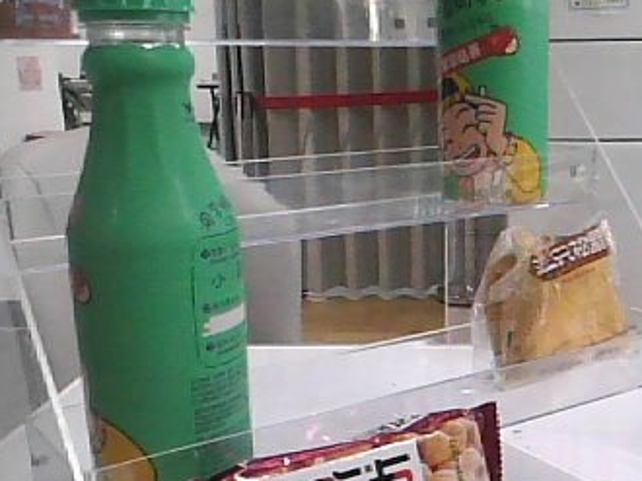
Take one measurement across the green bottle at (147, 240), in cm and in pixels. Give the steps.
Actual size ~ 6.3 cm
Opposite edges: (68, 246), (239, 234)
Apparent size = sqrt((239 - 68)**2 + (246 - 234)**2) = 171 px
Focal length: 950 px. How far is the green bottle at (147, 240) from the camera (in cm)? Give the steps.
Depth = focal length * actual size / apparent size = 950 * 6.3 / 171 = 35.0 cm
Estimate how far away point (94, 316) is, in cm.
36.4
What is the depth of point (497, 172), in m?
0.540
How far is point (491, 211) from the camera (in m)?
0.546
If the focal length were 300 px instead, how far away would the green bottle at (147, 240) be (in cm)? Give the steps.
Depth = focal length * actual size / apparent size = 300 * 6.3 / 171 = 11.1 cm
